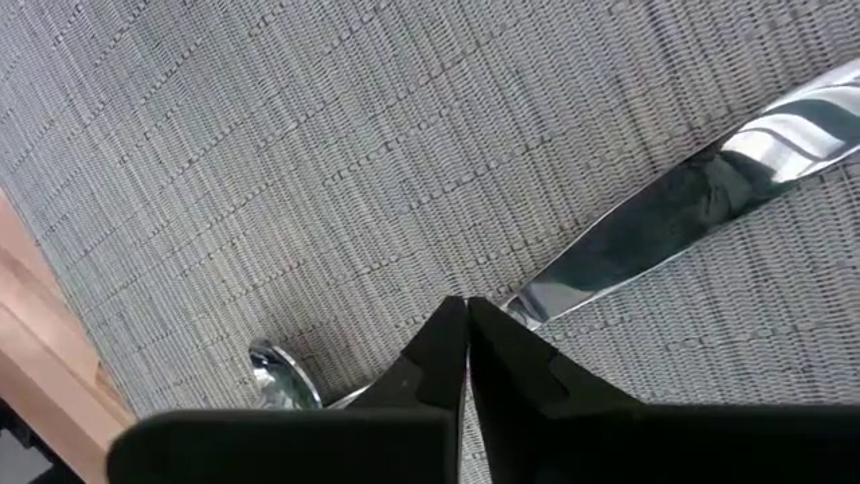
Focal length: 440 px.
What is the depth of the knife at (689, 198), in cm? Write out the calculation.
True size ≈ 1.8 cm
Edges: (672, 168), (708, 231)
Size in pixels = √((708 - 672)² + (231 - 168)²) = 73 px
Depth = focal length · true size / size in pixels = 440 · 1.8 / 73 = 10.8 cm
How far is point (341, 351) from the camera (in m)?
0.166
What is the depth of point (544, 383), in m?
0.064
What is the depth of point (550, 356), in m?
0.073
